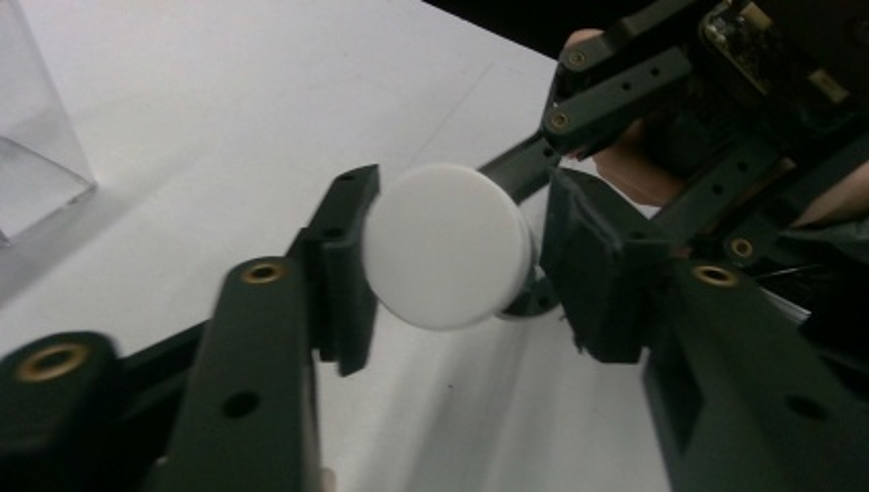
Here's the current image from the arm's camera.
the cap at 445,247 depth estimate: 3.5 inches
the cap at 445,247 measured width: 1.3 inches
